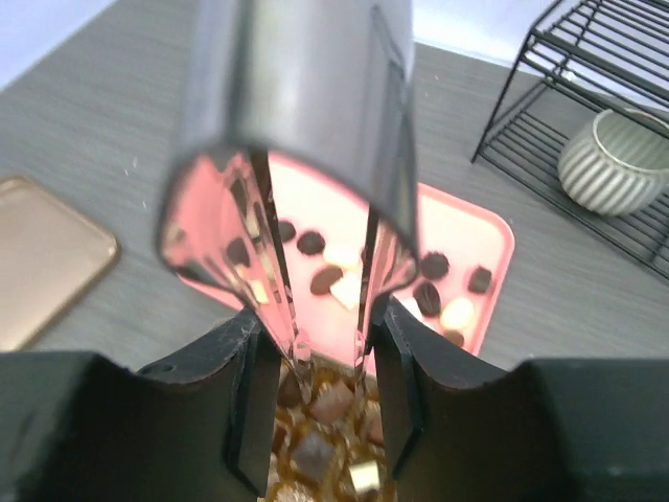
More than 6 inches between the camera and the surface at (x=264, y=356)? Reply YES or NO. NO
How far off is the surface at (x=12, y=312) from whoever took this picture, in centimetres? 38.9 centimetres
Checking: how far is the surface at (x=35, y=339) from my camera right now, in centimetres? 37.7 centimetres
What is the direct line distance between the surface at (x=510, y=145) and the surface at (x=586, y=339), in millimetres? 242 millimetres
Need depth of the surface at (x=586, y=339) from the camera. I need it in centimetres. 38.7 centimetres
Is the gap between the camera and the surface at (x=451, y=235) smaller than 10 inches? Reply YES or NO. NO
